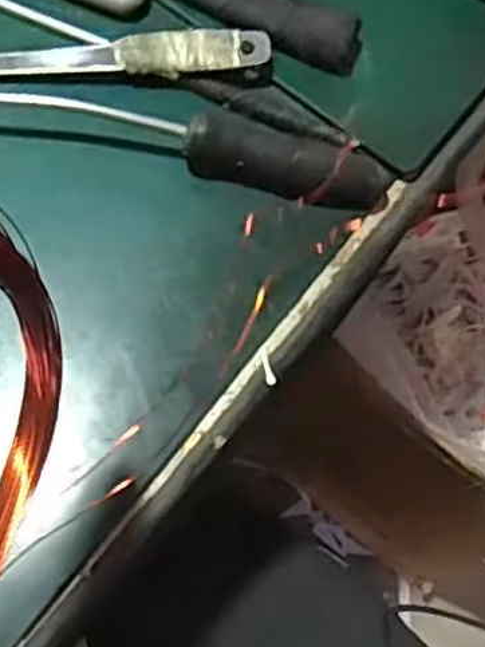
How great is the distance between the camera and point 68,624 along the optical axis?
35.6 centimetres

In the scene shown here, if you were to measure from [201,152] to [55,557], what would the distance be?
0.213 meters

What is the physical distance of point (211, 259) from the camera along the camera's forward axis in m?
0.427

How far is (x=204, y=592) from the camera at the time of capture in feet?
2.034

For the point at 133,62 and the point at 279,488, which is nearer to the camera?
the point at 133,62

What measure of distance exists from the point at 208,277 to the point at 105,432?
9.7cm

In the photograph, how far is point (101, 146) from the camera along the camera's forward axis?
0.448m

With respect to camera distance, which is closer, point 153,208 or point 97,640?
point 153,208

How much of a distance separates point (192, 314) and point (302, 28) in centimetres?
17.0

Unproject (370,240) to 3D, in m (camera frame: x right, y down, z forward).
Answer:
(0.066, -0.043, 0.446)

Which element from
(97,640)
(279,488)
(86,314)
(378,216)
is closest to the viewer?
(86,314)

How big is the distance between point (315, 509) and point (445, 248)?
39.8 cm

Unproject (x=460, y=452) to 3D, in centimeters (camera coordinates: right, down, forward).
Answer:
(18.3, 10.9, 70.9)

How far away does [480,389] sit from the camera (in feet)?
3.088

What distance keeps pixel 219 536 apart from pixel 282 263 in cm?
28.3

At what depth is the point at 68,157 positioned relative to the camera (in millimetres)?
444

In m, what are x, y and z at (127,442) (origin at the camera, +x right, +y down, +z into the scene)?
(-0.053, 0.056, 0.380)

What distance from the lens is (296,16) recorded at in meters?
0.466

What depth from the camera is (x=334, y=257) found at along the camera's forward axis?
43.7cm

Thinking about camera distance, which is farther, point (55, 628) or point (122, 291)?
point (122, 291)

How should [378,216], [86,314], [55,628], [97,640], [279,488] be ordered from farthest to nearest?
[279,488] > [97,640] > [378,216] > [86,314] > [55,628]

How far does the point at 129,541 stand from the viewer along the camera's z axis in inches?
14.72

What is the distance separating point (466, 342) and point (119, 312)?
0.650 m
